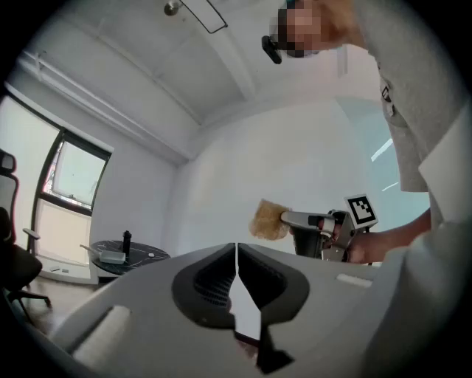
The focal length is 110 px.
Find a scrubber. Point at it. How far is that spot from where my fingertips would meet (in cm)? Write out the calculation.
Where the fingertips would meet: at (243, 239), depth ≈ 11.0 cm
Scrubber: at (267, 221), depth ≈ 22.6 cm
Forward = object depth − fingertip depth = 22.6 − 11.0 = 11.6 cm
Right of the fingertips ≈ 5.9 cm
Down from the fingertips ≈ 1.6 cm
Distance = √(forward² + right² + down²) = √(11.6² + 5.9² + 1.6²) = 13.1 cm
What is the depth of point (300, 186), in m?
0.823
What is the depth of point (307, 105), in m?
1.016
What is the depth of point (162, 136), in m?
1.253
